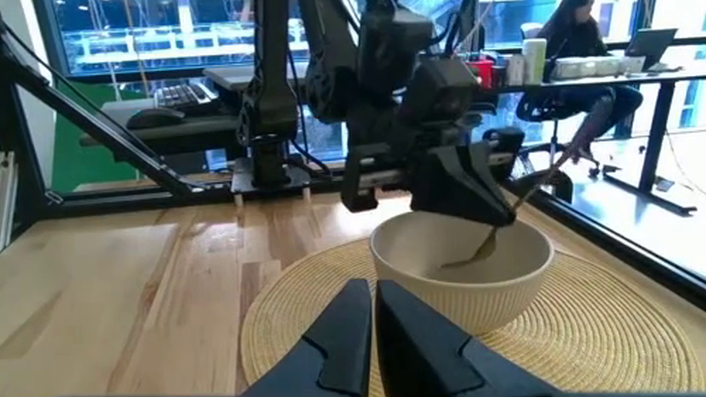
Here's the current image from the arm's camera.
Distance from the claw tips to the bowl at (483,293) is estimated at 0.219 m.
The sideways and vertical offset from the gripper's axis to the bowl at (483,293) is 0.090 m to the right and 0.099 m down.
